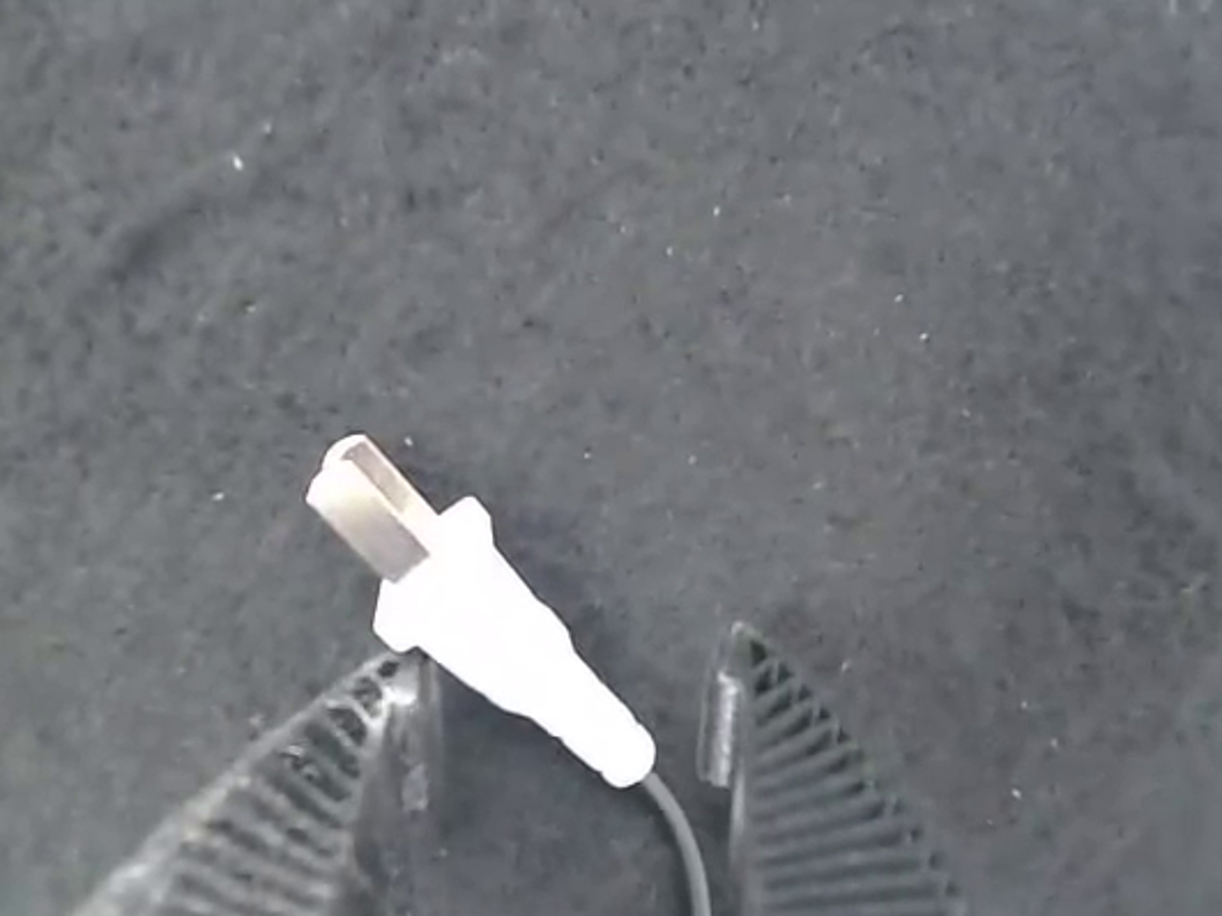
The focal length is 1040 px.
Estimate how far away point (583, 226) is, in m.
0.130
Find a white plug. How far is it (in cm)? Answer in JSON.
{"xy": [452, 599], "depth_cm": 11.3}
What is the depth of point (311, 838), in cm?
9.4
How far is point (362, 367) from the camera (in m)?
0.128
